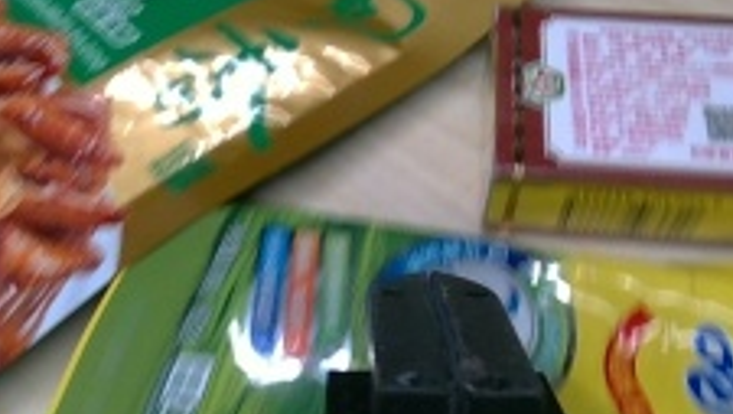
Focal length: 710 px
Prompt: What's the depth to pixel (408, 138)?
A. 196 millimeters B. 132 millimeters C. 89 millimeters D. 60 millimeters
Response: A. 196 millimeters

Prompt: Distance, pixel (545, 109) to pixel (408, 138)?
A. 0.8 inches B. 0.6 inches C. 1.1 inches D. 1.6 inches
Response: D. 1.6 inches

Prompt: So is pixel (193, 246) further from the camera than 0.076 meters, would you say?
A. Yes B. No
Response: A. Yes

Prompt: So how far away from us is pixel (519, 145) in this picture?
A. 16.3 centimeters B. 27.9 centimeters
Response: A. 16.3 centimeters

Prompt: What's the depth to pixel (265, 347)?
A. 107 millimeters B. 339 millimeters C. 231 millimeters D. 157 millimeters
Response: D. 157 millimeters

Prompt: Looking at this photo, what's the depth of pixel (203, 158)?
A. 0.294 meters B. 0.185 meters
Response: B. 0.185 meters

